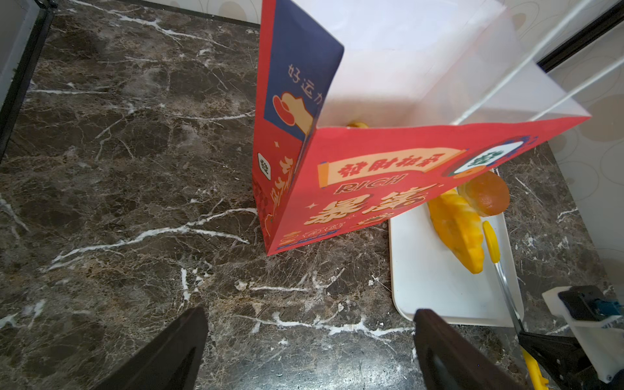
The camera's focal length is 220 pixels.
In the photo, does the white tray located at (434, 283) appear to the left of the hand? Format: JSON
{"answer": false}

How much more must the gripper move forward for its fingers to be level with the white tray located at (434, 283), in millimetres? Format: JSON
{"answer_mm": 211}

